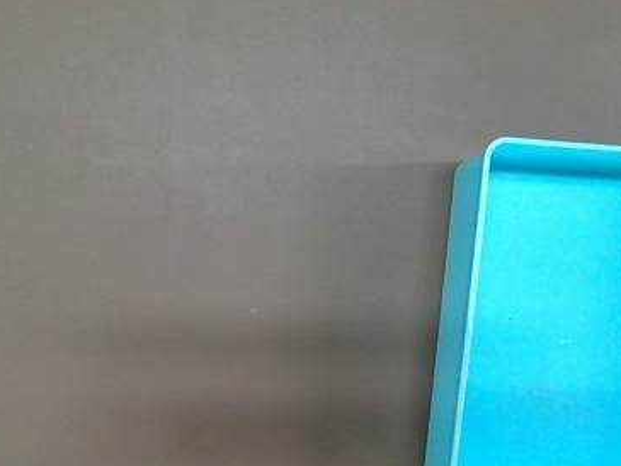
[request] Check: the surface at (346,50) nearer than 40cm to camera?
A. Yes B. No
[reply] B
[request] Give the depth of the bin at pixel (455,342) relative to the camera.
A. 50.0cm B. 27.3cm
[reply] A
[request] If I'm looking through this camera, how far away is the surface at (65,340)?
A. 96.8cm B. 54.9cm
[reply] B
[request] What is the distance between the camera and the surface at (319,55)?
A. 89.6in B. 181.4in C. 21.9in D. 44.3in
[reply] C
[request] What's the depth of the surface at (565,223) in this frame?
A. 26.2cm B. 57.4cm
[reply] B
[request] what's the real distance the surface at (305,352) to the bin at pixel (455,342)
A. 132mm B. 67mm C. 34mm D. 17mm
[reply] A
